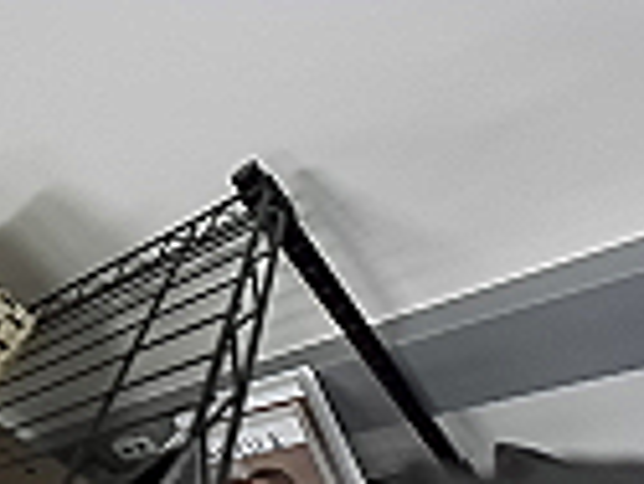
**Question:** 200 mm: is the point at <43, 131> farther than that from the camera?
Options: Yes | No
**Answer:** Yes

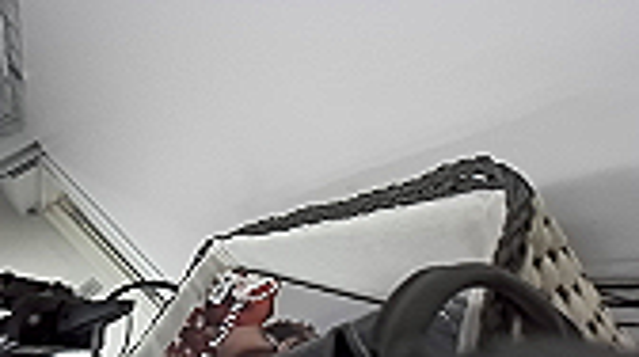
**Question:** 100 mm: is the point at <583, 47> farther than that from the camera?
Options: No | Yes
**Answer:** Yes

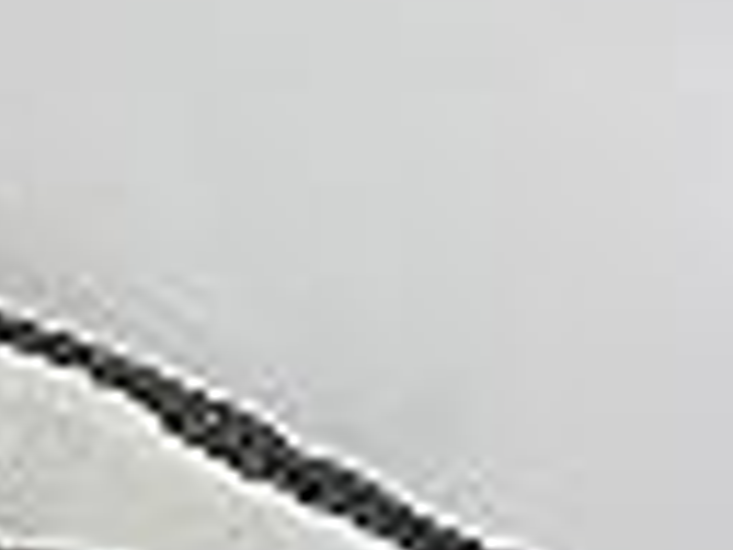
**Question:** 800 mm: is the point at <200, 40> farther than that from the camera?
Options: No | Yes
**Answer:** No

